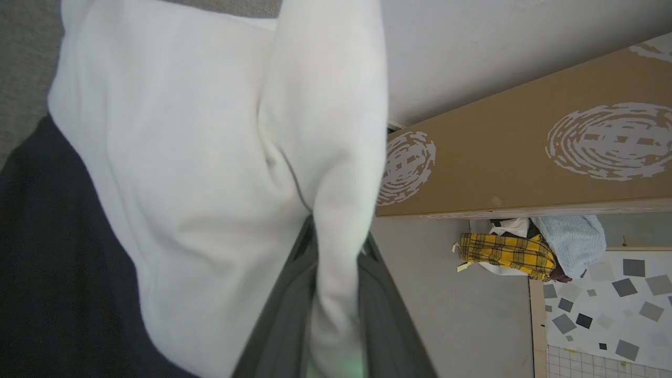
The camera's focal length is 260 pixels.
- From the viewpoint of this shot, is point [569, 138] under 7.6 inches away?
- No
- Identify the one closer to the camera: point [449, 88] or the leaning brown cardboard panel @ [525, 130].
- The leaning brown cardboard panel @ [525, 130]
- For the log: distance between the leaning brown cardboard panel @ [525, 130] and point [508, 165] in inches?
- 2.8 inches
- hey which is further back, point [433, 114] or point [511, 165]
- Point [433, 114]
